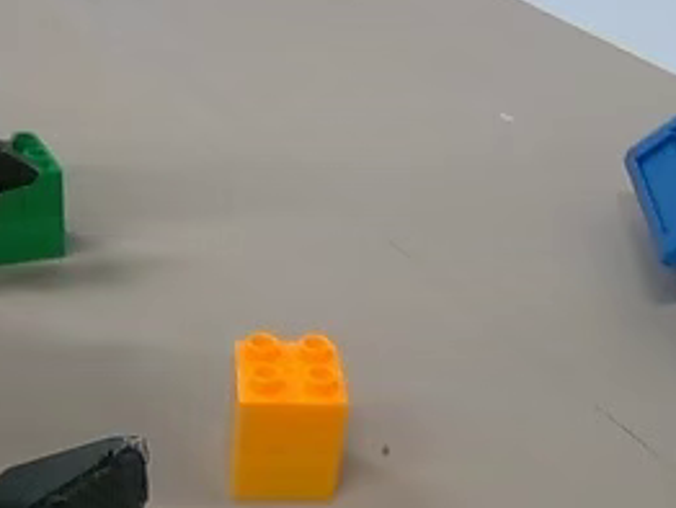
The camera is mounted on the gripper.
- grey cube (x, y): not in this picture
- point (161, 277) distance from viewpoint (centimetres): 39.8
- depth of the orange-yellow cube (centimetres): 28.3
